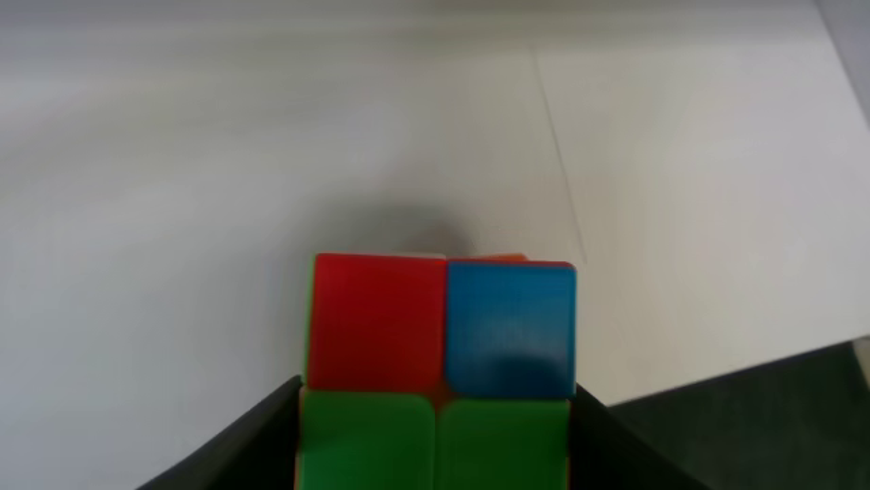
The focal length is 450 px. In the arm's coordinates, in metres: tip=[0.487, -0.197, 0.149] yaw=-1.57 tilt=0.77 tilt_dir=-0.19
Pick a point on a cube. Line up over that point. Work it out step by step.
Cube: pixel (437, 327)
Going straight down, the gripper lands at: (434, 386)
Offset right in the image ≈ -0.002 m
Offset up in the image ≈ 0.012 m
Image right, in the arm's axes = (cos(yaw), sin(yaw)) = (cos(-1.57), sin(-1.57)) = (0.001, -1.000)
Image up, in the arm's axes = (-sin(yaw), cos(yaw)) = (1.000, 0.001)
Move = offset right × image right + offset up × image up = -0.002 × (0.001, -1.000) + 0.012 × (1.000, 0.001) = (0.012, 0.002) m
New position = tip + move = (0.487, -0.197) + (0.012, 0.002) = (0.499, -0.195) m
Distance to move = √(0.012² + 0.002²) = 0.012 m
Lined up already (within 0.02 m)? 0.012 < 0.02, so yes
